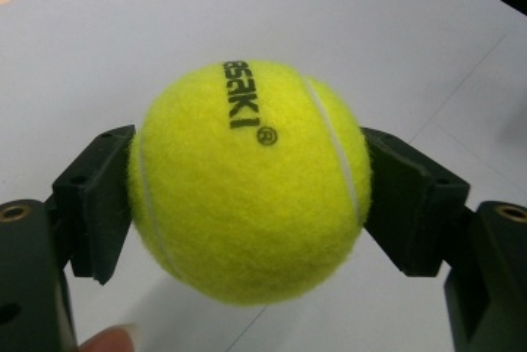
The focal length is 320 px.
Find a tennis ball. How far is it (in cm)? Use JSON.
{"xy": [249, 172], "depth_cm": 7.4}
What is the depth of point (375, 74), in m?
0.285
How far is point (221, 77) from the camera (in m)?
0.085
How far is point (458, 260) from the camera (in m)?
0.075
